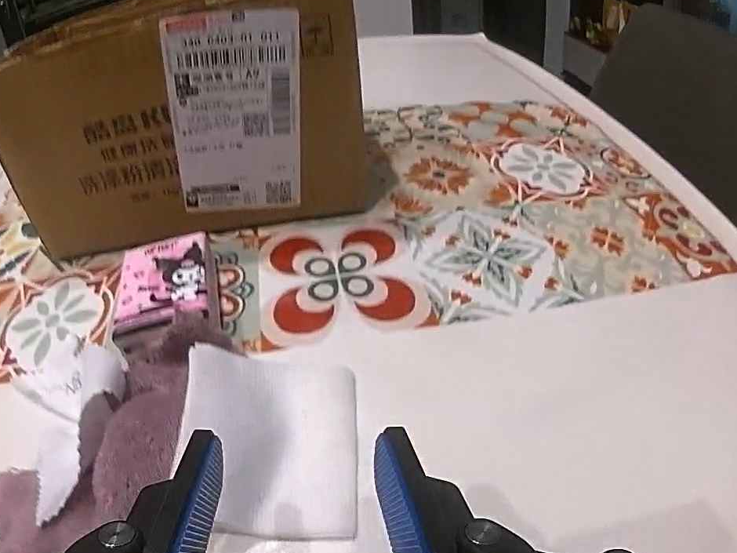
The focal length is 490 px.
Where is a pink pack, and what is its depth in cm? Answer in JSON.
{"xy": [169, 274], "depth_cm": 24.6}
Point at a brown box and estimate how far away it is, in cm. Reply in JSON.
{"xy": [74, 105], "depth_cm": 23.7}
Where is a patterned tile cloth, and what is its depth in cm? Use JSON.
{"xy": [509, 207], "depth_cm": 29.9}
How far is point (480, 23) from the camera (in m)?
2.863
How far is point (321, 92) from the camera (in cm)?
24.7
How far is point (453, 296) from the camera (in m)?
0.249
